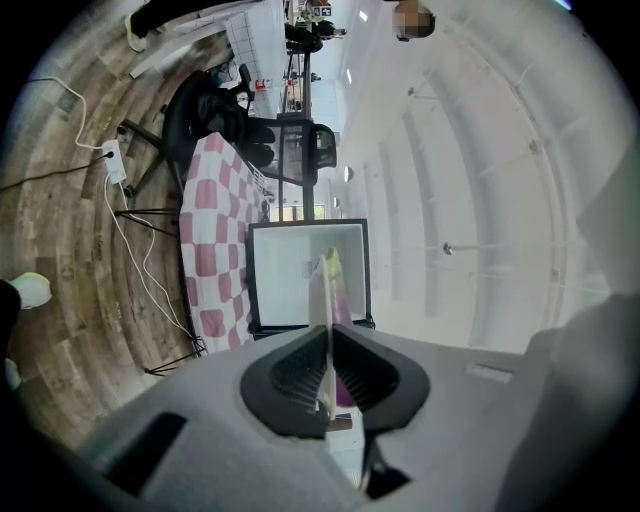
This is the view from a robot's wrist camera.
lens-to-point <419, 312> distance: 3.26 m
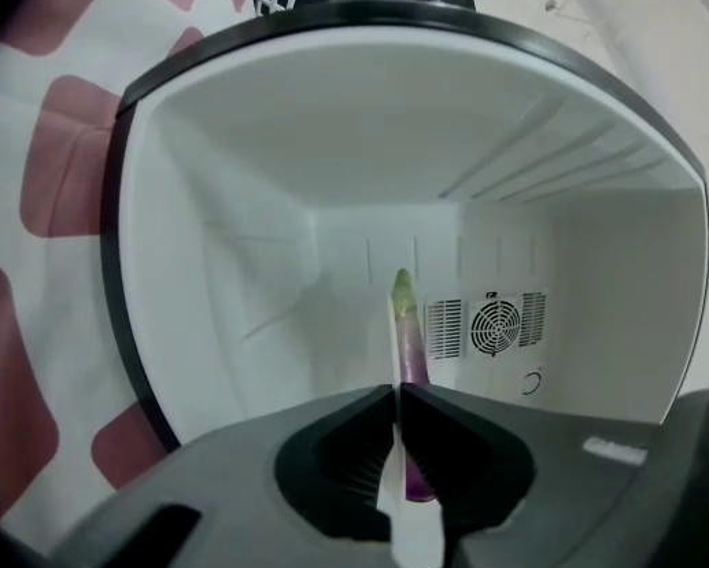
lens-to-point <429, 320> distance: 0.27 m
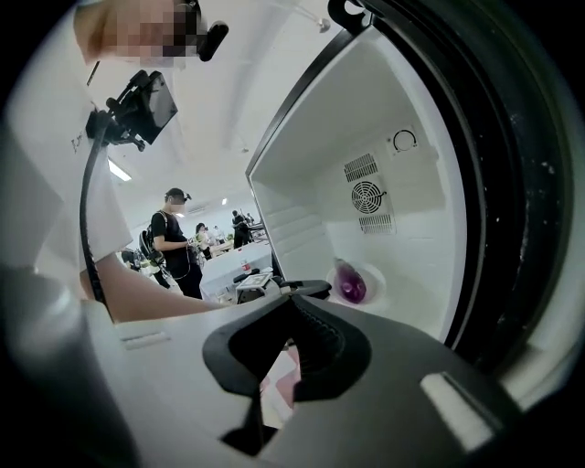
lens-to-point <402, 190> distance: 0.25 m
